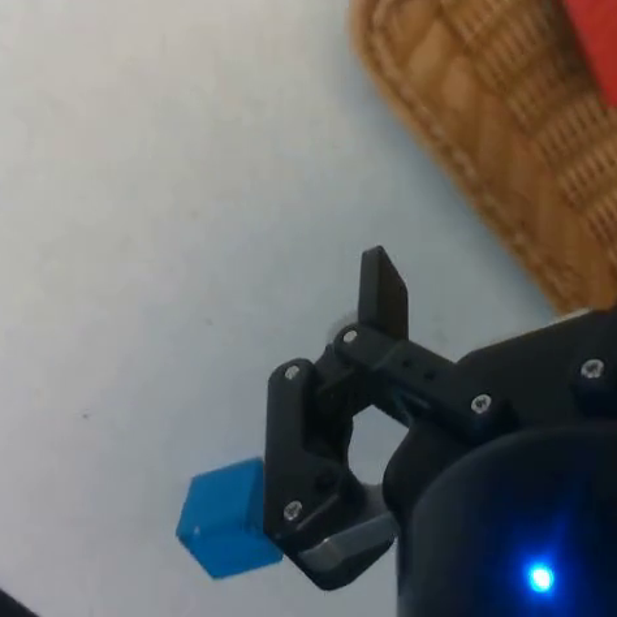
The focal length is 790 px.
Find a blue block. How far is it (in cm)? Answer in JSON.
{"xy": [219, 529], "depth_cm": 48.6}
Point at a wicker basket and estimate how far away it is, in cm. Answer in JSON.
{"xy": [482, 70], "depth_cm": 36.1}
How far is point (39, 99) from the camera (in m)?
0.382
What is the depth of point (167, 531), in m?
0.564
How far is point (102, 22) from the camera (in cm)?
36.1
